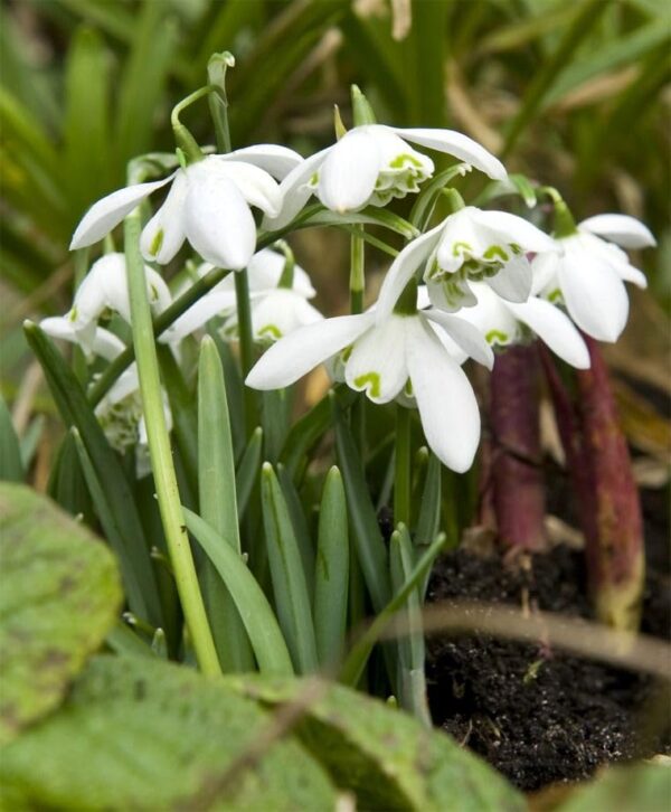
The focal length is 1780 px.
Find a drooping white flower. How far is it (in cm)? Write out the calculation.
Position in the image: (391, 371)
Opposite edges: (280, 340), (474, 396)
Size in the image = √((474 − 280)² + (396 − 340)²) = 202 px
Real size ≈ 3.3 cm
Distance from the camera = focal length × real size / size in the image = 1780 × 3.3 / 202 = 29.1 cm
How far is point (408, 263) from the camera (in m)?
0.278
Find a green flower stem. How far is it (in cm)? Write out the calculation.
Position in the image: (164, 454)
Opposite edges: (128, 219), (205, 672)
Size in the image = √((205 − 128)² + (672 − 219)²) = 459 px
Real size ≈ 7.6 cm
Distance from the camera = focal length × real size / size in the image = 1780 × 7.6 / 459 = 29.5 cm
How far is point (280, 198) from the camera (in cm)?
28.7
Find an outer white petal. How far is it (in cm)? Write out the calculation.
Position in the image: (443, 399)
Opposite edges: (416, 320), (466, 470)
Size in the image = √((466 − 416)² + (470 − 320)²) = 158 px
Real size ≈ 2.5 cm
Distance from the camera = focal length × real size / size in the image = 1780 × 2.5 / 158 = 28.2 cm
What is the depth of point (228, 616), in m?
0.306
